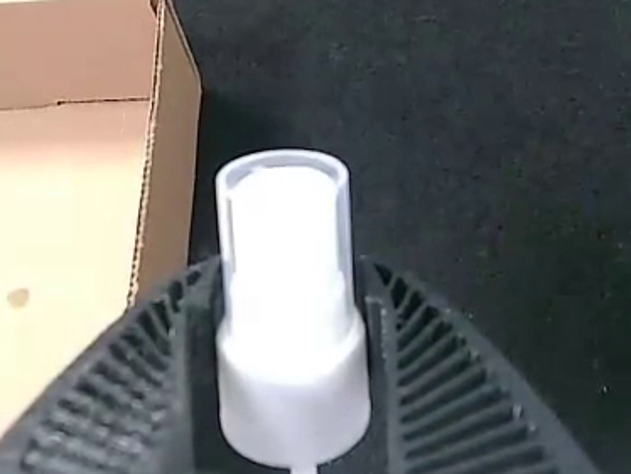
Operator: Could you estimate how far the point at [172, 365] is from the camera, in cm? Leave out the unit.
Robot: 10.5
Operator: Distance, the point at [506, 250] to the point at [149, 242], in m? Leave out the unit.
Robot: 0.110
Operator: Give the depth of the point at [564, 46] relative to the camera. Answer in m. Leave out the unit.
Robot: 0.271
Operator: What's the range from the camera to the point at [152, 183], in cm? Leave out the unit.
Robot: 21.2
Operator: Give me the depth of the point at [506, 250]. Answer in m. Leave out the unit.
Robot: 0.239
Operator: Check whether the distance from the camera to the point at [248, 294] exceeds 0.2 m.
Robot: no
